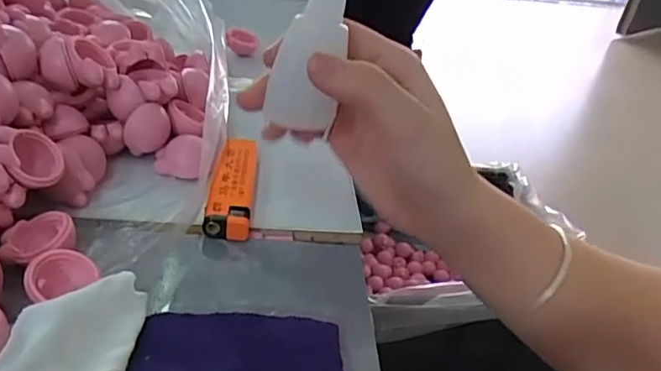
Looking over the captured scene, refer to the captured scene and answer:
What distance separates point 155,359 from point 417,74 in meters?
0.174

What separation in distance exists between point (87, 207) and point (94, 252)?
0.037m

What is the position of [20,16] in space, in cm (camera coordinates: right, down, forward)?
(-17.8, -9.7, 32.3)

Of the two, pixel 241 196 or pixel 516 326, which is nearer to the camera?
pixel 241 196

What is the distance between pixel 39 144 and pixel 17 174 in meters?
0.024

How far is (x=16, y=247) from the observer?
23.7 cm

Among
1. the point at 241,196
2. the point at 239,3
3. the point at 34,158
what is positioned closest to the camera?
the point at 34,158

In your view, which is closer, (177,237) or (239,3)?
(177,237)

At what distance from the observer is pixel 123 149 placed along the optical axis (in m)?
0.323

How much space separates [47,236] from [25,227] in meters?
0.011

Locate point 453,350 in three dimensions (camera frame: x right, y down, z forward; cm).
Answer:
(21.2, 28.8, 100.7)

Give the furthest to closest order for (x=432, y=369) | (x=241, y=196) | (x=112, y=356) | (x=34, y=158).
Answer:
(x=432, y=369) → (x=241, y=196) → (x=34, y=158) → (x=112, y=356)

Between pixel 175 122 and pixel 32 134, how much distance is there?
84 mm

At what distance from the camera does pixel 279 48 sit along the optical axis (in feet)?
0.861

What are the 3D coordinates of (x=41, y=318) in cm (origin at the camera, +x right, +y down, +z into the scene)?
(-10.6, 4.9, 20.2)

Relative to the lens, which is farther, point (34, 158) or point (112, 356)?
point (34, 158)

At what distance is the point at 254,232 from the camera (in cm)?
29.5

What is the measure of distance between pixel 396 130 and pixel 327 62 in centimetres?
4.3

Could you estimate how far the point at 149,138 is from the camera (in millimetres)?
318

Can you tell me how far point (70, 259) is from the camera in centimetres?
23.6

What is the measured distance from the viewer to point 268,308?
0.830 ft

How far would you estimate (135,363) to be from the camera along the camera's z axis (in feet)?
0.683

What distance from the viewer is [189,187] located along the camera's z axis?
1.031 ft
